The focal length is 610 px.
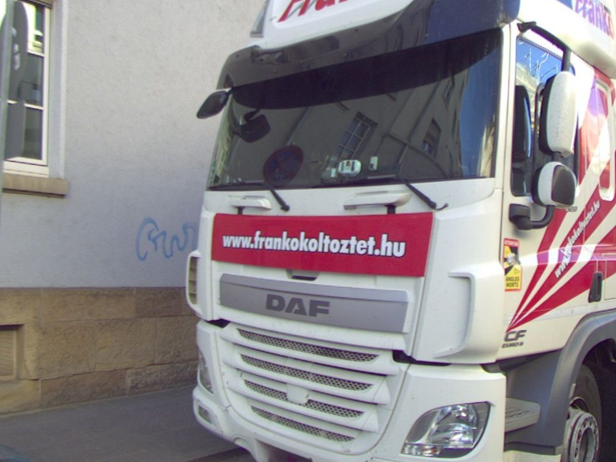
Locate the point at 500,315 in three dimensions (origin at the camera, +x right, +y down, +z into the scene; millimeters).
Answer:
(911, 385, 2874)

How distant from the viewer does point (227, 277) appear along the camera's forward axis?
13.0 feet

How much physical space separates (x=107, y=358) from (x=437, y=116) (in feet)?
14.3

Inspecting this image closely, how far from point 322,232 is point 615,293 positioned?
1898 mm

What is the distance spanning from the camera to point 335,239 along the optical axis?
337 centimetres

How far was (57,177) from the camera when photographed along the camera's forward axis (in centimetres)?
572

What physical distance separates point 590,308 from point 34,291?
4.62 meters

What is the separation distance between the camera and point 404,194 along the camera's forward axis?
313 cm

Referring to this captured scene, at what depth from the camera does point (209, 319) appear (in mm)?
4138

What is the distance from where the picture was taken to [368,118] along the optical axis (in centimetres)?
342

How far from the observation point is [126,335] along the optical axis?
625 cm

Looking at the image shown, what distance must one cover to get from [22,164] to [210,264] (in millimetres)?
2747

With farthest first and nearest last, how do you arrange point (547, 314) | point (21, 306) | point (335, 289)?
point (21, 306)
point (335, 289)
point (547, 314)

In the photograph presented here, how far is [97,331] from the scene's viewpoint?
19.7 ft

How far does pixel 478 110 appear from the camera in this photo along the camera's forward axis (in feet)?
9.94

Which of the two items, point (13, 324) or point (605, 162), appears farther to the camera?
point (13, 324)

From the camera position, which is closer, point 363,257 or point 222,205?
point 363,257

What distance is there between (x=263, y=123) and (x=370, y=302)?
5.24ft

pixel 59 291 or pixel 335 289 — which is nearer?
pixel 335 289

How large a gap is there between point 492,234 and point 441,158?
44cm

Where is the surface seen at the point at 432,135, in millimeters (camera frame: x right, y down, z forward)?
(627, -462, 3128)

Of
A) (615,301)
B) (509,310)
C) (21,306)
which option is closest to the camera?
(509,310)

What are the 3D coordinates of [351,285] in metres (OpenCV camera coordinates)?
(0.23, 0.29, 3.28)
